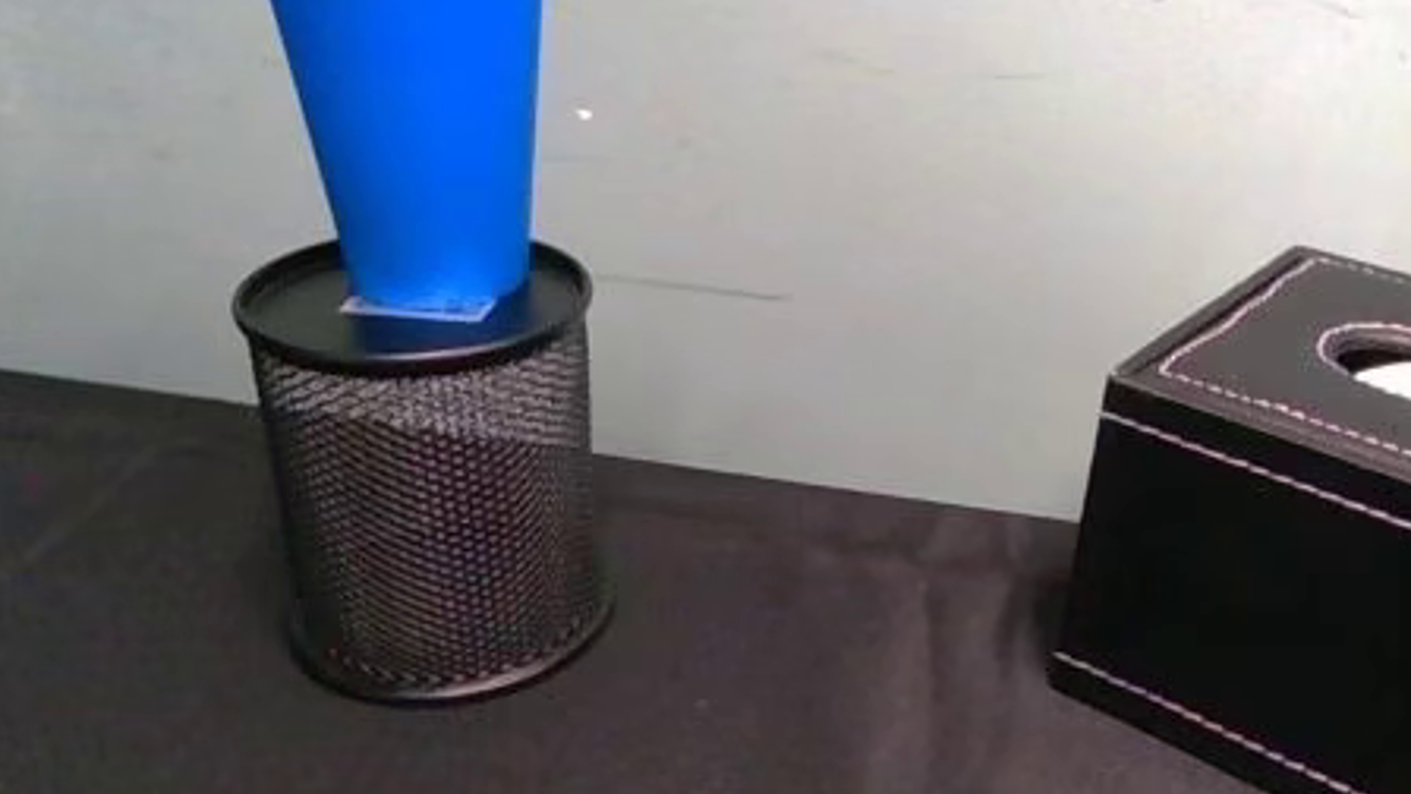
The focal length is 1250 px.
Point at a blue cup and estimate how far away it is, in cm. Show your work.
Location: (407, 17)
Opposite edges: (303, 116), (533, 116)
Apparent span = 533 - 303 = 230 px
Actual span: about 5.1 cm
Distance = focal length * actual span / apparent span = 1250 * 5.1 / 230 = 27.7 cm
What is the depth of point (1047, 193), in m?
0.619
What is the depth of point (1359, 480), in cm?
26.0
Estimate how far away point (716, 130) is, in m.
0.637
